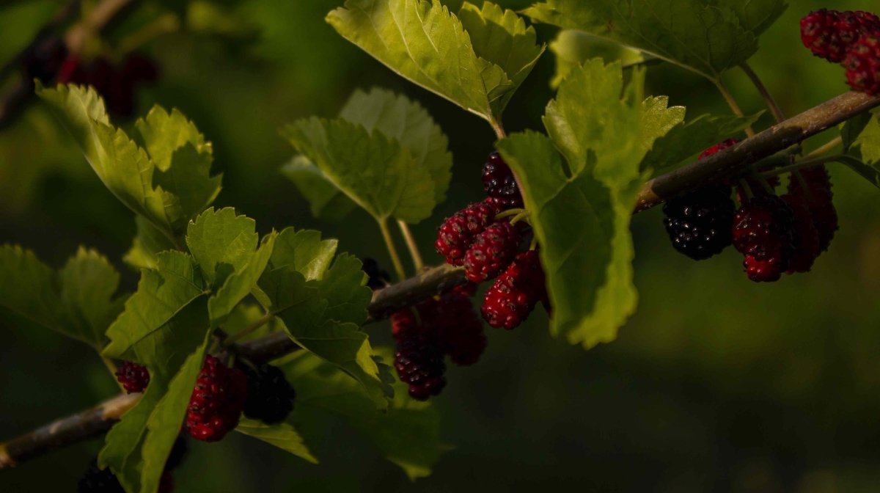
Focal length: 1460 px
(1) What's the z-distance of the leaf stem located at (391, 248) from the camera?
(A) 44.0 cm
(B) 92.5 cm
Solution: A
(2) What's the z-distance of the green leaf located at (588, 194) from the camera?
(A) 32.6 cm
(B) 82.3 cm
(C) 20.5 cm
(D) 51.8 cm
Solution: A
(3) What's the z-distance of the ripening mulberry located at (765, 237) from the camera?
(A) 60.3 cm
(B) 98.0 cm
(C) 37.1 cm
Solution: C
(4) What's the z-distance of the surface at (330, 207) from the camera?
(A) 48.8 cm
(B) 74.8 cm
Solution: A
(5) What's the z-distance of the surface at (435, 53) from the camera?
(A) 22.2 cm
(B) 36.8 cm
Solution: B
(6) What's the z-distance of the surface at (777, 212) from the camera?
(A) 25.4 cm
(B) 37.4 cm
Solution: B
